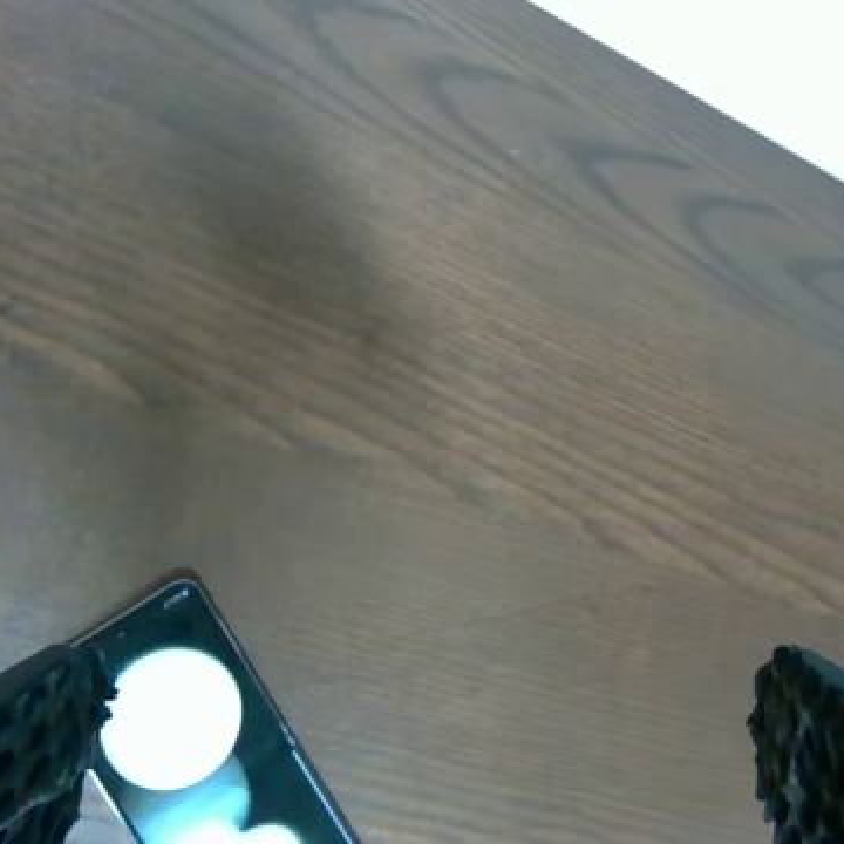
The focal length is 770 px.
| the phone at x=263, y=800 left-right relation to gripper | left |
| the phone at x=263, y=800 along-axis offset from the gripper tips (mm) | 149 |
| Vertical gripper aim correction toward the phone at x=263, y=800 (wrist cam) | down |
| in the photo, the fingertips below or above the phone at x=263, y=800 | above |
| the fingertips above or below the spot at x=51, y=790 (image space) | above |
